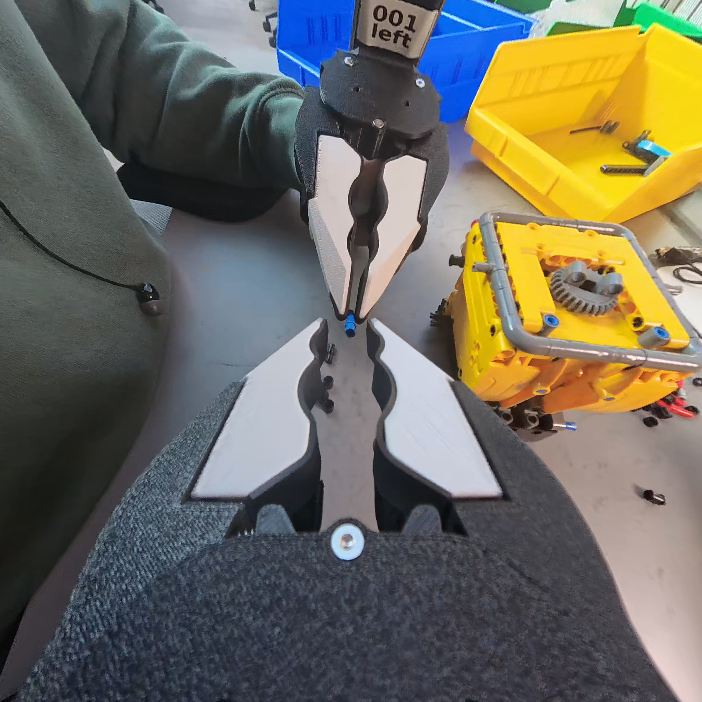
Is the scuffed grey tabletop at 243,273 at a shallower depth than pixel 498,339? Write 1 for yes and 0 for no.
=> 0
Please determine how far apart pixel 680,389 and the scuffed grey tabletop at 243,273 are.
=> Looks like 37 centimeters.
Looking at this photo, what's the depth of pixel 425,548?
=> It's about 5 centimeters away.
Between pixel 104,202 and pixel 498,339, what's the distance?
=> Straight line: 24 centimeters.
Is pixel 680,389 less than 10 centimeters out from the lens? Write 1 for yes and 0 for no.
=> 0
